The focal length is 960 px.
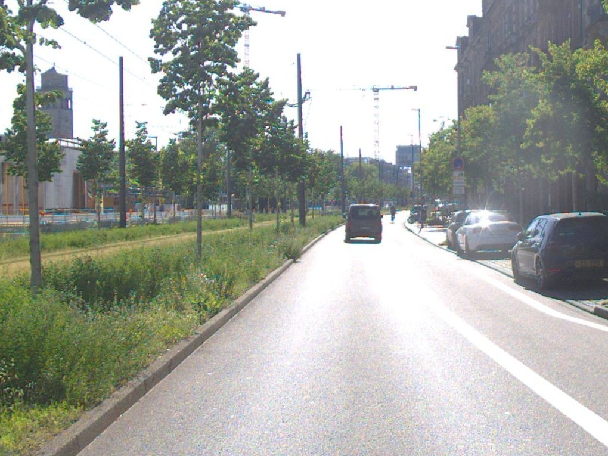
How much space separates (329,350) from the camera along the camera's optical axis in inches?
419

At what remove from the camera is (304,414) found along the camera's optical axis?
7.32 metres

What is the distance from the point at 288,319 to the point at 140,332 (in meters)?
4.75

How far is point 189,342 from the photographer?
1037 cm

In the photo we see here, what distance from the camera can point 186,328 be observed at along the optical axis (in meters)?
11.3

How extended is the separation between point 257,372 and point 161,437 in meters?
2.53

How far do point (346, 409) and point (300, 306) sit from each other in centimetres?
788

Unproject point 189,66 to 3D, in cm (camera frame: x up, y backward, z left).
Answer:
(295, -1862, 218)

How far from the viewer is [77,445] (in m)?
6.08

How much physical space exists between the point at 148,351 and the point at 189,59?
36.9ft

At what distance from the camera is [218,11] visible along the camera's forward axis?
63.0 feet

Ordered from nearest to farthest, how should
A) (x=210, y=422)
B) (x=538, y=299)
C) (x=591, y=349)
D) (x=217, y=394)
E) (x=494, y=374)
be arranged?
(x=210, y=422) < (x=217, y=394) < (x=494, y=374) < (x=591, y=349) < (x=538, y=299)

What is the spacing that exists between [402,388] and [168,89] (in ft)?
40.0

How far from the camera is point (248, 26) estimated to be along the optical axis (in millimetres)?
19236

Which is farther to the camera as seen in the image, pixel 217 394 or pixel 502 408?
pixel 217 394

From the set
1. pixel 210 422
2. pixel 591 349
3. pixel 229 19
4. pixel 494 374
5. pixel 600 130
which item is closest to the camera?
pixel 210 422

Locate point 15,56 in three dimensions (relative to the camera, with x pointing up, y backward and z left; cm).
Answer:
(161, -970, 283)

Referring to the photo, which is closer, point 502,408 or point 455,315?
point 502,408

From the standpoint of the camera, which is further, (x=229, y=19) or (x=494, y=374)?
(x=229, y=19)

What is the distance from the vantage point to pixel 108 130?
49762 millimetres

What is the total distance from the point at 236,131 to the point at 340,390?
68.5 feet

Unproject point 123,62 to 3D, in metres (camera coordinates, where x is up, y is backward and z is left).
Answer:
(8.89, -55.03, 10.12)

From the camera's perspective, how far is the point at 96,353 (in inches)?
317
